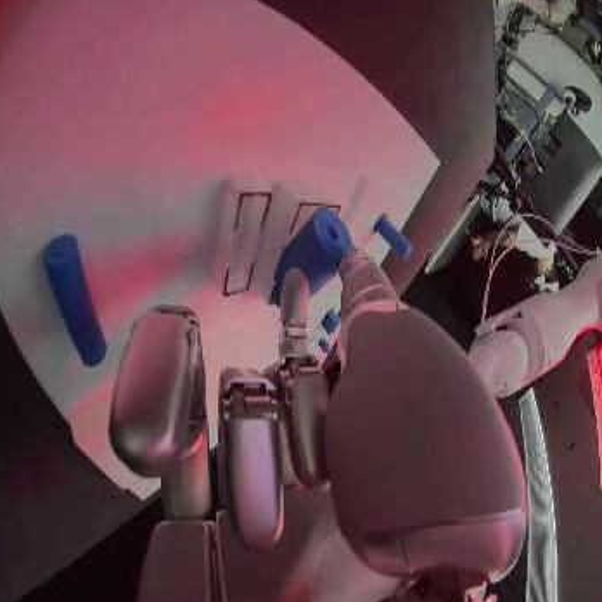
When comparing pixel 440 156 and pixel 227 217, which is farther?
pixel 440 156

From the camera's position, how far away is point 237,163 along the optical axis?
0.348ft

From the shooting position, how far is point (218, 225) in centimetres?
12.0

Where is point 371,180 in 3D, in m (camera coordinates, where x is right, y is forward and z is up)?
(0.057, 0.186, 0.084)

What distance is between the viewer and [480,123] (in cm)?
26.2

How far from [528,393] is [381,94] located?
3.451m

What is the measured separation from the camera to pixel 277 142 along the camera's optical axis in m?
0.113

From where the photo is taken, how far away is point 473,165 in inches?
14.38

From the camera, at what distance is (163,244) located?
0.336ft

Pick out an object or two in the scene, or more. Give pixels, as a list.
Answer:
- loose blue rod (73,296)

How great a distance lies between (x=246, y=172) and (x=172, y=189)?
37 mm

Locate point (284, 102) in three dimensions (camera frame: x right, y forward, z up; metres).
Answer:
(-0.010, 0.100, 0.077)

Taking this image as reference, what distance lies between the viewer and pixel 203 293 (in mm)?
139

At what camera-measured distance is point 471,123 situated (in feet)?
0.803

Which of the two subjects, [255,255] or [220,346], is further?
[220,346]

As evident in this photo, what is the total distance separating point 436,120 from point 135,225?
0.260m

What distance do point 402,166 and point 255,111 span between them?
0.541 feet

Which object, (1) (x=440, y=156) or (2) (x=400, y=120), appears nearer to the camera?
(2) (x=400, y=120)
